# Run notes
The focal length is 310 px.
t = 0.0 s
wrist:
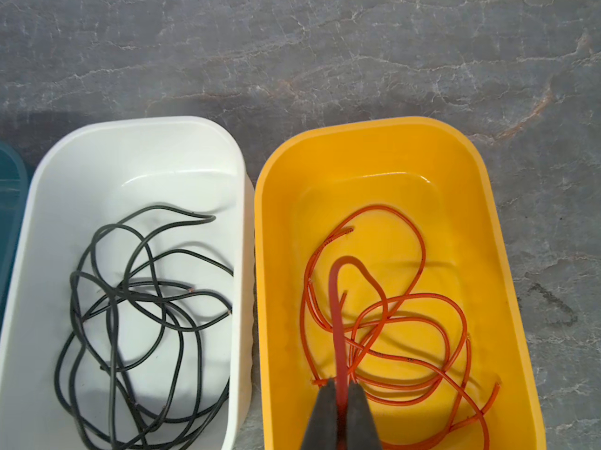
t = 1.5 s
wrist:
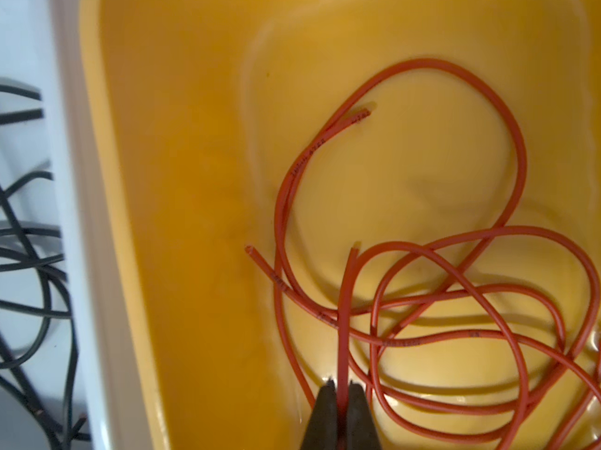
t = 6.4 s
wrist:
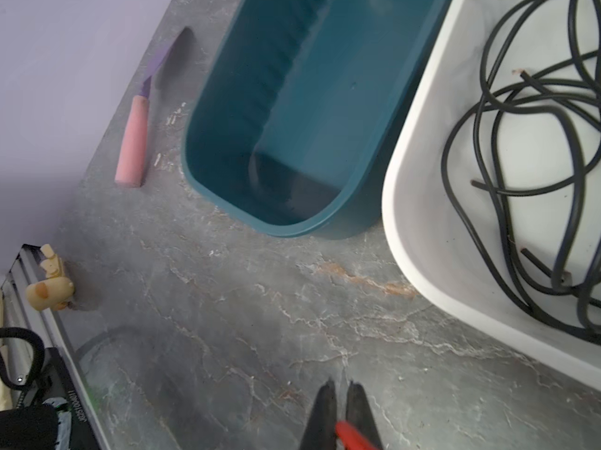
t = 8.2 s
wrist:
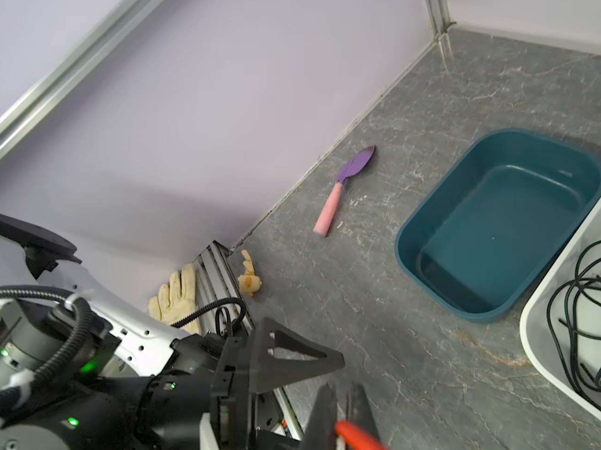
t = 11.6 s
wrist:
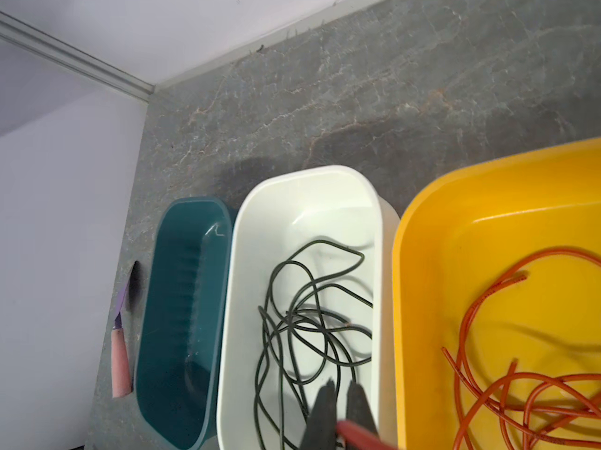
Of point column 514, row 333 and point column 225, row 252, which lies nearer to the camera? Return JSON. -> {"answer": "point column 514, row 333"}
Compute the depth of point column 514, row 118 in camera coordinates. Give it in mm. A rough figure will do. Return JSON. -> {"answer_mm": 212}
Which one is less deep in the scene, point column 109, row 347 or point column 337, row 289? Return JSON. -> {"answer": "point column 337, row 289"}
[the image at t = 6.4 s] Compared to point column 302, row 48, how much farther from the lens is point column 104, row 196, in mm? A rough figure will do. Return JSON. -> {"answer_mm": 167}
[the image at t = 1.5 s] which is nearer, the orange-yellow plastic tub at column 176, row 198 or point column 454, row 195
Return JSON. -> {"answer": "orange-yellow plastic tub at column 176, row 198"}
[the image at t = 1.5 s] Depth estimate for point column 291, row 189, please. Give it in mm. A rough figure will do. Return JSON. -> {"answer_mm": 136}
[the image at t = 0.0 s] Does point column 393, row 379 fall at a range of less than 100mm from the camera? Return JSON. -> {"answer": false}
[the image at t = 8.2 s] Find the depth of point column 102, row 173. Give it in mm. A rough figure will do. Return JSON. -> {"answer_mm": 587}
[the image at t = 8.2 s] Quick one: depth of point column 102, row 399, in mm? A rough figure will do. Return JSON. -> {"answer_mm": 228}
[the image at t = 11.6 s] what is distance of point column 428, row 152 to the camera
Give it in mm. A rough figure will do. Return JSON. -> {"answer_mm": 255}
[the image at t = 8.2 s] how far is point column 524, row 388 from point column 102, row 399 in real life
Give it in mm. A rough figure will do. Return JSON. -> {"answer_mm": 393}
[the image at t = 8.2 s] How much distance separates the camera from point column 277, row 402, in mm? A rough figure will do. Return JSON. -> {"answer_mm": 486}
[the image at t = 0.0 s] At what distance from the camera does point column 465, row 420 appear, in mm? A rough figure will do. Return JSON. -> {"answer_mm": 223}
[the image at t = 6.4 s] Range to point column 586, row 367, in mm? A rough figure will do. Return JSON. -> {"answer_mm": 86}
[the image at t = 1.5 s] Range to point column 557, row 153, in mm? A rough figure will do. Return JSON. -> {"answer_mm": 110}
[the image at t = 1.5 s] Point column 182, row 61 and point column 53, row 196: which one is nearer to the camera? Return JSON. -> {"answer": "point column 182, row 61"}
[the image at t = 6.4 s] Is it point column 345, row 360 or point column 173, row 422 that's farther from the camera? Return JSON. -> {"answer": "point column 173, row 422"}
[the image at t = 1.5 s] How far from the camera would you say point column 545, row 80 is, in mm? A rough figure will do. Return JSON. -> {"answer_mm": 108}
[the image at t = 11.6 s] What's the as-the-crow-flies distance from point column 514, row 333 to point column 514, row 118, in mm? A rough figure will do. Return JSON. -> {"answer_mm": 143}
